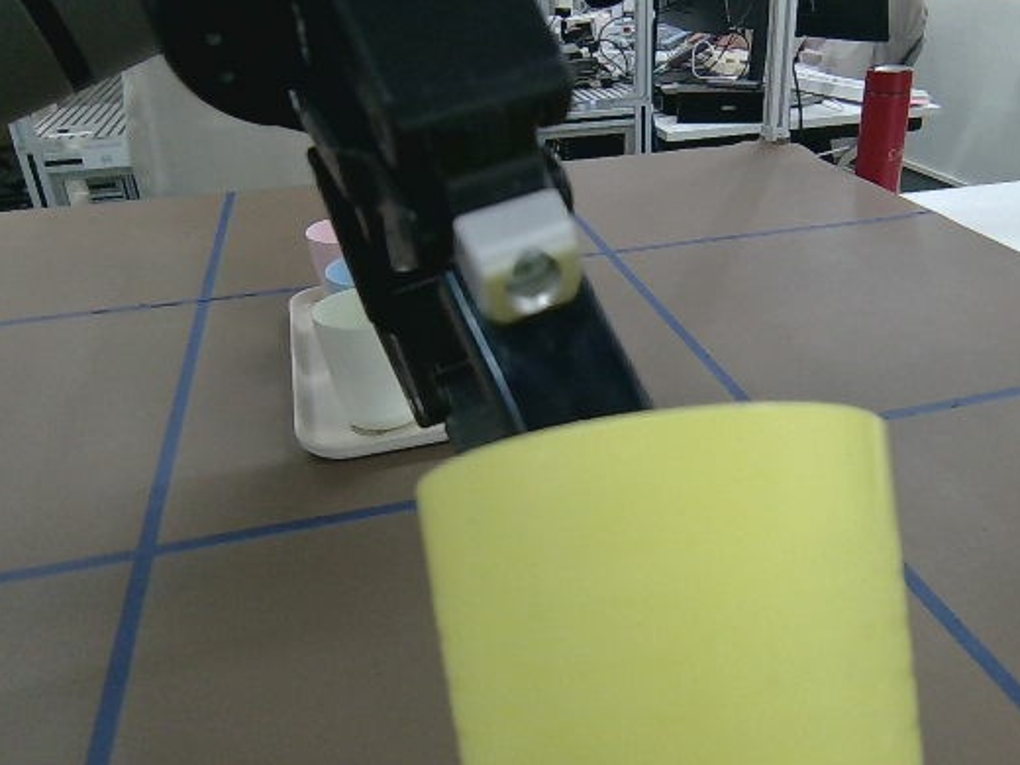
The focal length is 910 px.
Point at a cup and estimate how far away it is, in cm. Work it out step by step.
Position in the image: (361, 375)
Edges: (325, 297), (387, 431)
Apparent size = sqrt((387 - 325)**2 + (431 - 297)**2) = 148 px
Actual size ~ 10.0 cm
Distance from the camera = focal length * actual size / apparent size = 910 * 10.0 / 148 = 61.5 cm
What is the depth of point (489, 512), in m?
0.116
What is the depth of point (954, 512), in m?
0.538
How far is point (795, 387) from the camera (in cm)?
68.1
